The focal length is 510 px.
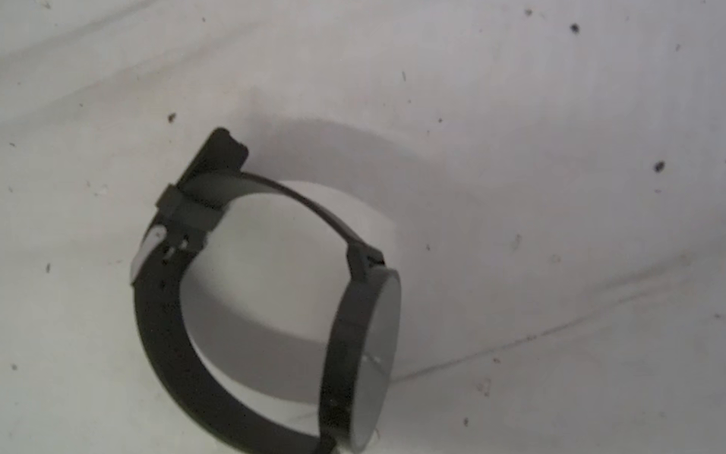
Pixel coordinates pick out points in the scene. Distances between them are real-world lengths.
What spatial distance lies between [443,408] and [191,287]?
7.7cm

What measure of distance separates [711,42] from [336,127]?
0.110 meters

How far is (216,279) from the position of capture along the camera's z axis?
14.5 centimetres

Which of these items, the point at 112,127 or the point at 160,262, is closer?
the point at 160,262

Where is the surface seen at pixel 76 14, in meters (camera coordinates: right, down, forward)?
(-0.091, -0.063, 0.157)

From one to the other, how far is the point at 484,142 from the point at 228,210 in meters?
0.076

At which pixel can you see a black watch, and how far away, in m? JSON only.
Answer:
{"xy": [365, 348], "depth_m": 0.107}

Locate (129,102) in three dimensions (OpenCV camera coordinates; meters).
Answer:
(-0.072, -0.035, 0.153)

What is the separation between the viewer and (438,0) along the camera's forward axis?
0.155 meters

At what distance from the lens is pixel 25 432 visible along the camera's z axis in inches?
5.54

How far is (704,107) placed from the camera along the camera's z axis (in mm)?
150

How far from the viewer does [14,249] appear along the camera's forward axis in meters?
0.147

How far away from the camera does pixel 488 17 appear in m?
0.154

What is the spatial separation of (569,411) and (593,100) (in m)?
0.081

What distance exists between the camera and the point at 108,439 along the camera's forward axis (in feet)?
0.459

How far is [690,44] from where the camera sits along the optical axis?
0.498 ft
